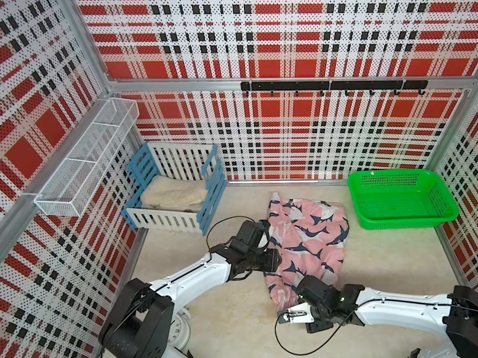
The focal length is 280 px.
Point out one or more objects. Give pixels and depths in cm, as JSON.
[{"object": "blue and white slatted crate", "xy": [175, 185], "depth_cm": 117.5}, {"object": "beige folded towel", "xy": [160, 191], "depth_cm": 114.0}, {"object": "white wire mesh shelf", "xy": [70, 187], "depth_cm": 70.5}, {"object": "green plastic basket", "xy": [398, 199], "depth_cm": 119.5}]
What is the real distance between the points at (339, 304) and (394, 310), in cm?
12.1
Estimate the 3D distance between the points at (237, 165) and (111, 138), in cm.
54.5
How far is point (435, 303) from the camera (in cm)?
48.3
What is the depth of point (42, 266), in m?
0.675
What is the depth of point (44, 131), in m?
0.676
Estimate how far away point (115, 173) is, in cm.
99.1
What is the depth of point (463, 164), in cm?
101.4
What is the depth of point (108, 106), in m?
0.886
